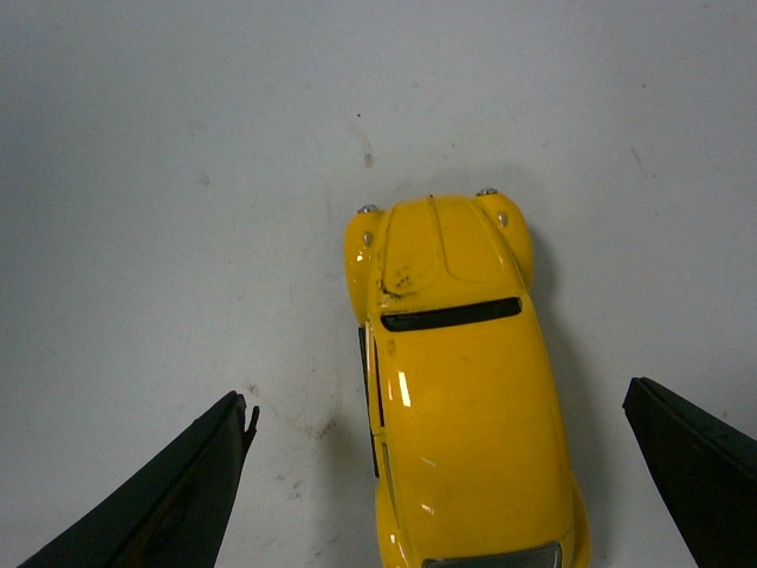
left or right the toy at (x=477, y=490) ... right
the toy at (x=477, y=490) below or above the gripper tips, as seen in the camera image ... below
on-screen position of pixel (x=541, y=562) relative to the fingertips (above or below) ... below
